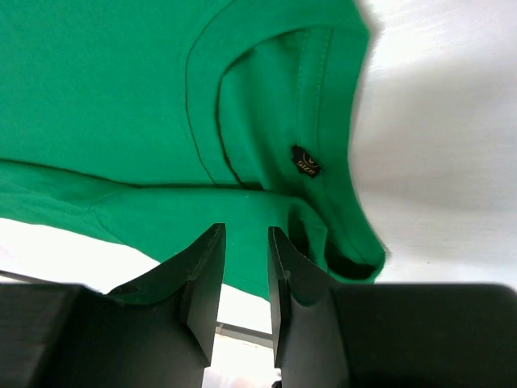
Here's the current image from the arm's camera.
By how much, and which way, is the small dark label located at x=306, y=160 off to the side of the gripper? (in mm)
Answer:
31 mm to the right.
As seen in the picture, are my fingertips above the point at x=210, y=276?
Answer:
Yes.
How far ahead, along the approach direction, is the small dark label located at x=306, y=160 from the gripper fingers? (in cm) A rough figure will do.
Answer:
Approximately 4 cm.
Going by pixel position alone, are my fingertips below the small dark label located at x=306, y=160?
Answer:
Yes.
